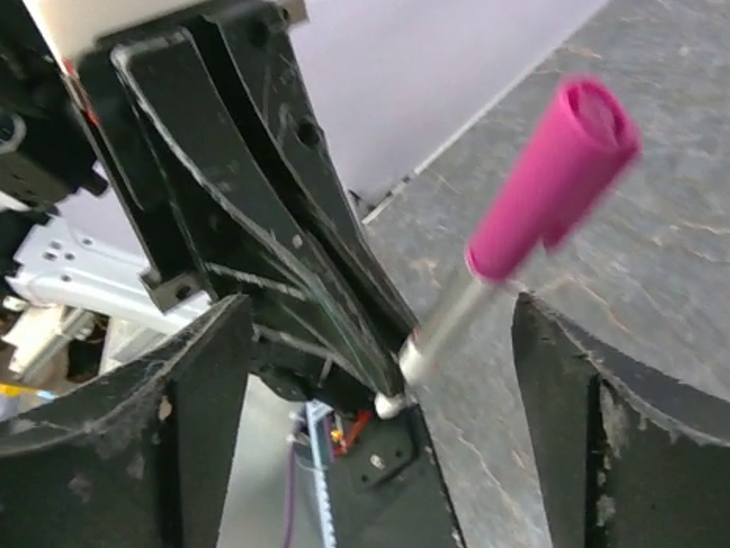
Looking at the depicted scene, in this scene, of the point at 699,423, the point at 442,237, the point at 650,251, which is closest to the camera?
the point at 699,423

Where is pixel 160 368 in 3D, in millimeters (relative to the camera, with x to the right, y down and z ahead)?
(-33, 15, 103)

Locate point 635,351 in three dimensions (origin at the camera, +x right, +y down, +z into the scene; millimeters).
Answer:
(191, 55, 428)

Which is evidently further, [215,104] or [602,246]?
[602,246]

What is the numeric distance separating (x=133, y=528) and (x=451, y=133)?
29.78 inches

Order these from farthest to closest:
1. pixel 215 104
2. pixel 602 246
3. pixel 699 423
pixel 602 246
pixel 215 104
pixel 699 423

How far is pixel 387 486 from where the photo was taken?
20.67 inches

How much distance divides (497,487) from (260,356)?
0.666 feet

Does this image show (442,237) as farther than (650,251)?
Yes

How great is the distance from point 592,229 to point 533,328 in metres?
0.41

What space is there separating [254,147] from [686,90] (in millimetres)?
459

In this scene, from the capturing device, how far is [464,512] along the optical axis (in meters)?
0.46

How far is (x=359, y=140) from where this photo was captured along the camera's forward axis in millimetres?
779

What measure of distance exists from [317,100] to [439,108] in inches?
6.19

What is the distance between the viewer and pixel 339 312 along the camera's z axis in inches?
6.96

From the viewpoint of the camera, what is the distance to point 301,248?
176 millimetres

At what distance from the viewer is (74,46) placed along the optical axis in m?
0.17

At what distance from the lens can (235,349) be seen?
13.5cm

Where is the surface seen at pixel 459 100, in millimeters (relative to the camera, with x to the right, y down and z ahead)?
(122, -222, 767)

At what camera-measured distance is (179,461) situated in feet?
0.33

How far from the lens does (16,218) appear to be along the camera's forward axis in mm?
495

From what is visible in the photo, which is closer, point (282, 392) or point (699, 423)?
point (699, 423)

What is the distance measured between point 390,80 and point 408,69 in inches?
0.97
